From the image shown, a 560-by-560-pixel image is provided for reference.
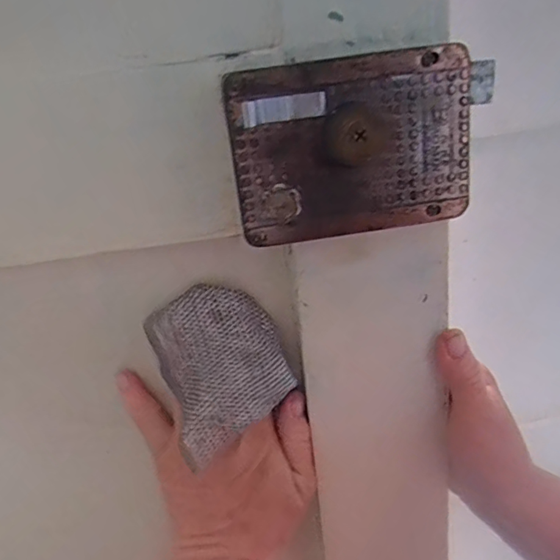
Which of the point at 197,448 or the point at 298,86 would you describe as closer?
the point at 298,86

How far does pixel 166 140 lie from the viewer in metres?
0.25

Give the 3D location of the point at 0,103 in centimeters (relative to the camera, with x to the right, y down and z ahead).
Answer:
(-14.6, -9.3, 25.4)

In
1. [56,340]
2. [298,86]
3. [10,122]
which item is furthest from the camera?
[56,340]

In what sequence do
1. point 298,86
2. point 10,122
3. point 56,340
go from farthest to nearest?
point 56,340, point 10,122, point 298,86

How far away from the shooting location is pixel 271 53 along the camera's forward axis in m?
0.24

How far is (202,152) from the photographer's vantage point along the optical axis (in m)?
0.25

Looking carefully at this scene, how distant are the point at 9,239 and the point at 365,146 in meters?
0.20

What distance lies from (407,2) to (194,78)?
11.3cm

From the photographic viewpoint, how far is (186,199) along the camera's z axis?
259 millimetres

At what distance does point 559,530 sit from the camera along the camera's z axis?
31.3 centimetres

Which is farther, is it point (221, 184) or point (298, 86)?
point (221, 184)

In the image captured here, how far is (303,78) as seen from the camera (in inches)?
8.71

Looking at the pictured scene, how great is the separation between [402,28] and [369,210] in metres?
0.09

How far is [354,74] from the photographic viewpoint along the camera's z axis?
223 mm

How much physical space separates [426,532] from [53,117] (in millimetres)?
362

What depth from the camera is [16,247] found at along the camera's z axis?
27.0 cm

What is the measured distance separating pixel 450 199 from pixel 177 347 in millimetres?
173

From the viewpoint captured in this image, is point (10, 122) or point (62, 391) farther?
point (62, 391)

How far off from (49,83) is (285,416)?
0.23 metres

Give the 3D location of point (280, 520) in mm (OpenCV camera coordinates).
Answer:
(0, 147, 297)

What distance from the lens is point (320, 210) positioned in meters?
0.24

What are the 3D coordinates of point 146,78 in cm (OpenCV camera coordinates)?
(-6.6, -10.1, 24.2)
